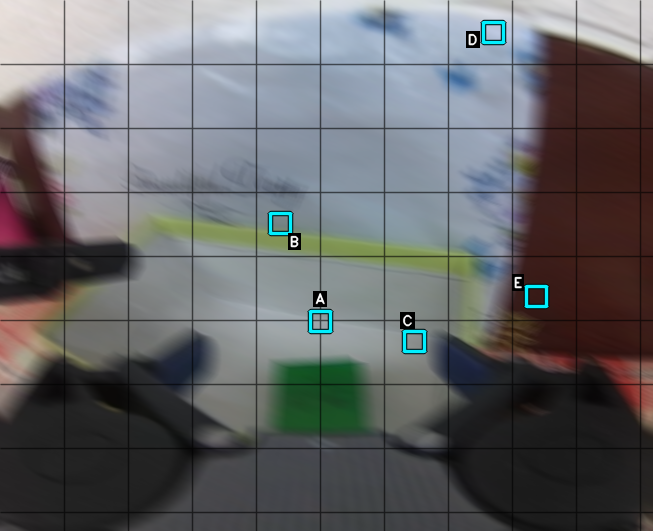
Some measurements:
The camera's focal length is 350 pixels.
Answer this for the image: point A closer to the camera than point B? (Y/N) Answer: N
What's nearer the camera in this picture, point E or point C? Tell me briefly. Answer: Closer: point E
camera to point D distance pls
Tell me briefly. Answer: Point D sits about 15.0 centimeters away.
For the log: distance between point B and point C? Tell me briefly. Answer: That's roughly 14.3 centimeters.
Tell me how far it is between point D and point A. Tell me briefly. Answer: approx 25.6 centimeters
